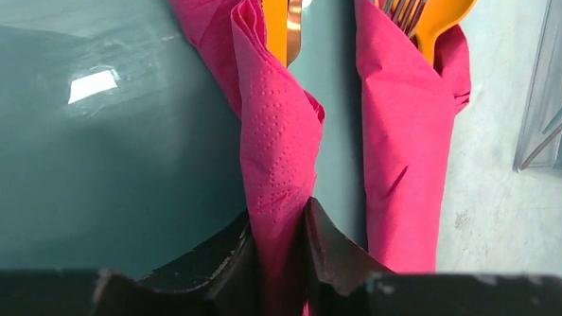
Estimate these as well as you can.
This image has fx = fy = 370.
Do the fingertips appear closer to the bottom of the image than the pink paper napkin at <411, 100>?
yes

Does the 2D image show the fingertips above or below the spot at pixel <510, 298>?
above

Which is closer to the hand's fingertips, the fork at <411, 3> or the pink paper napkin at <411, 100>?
pink paper napkin

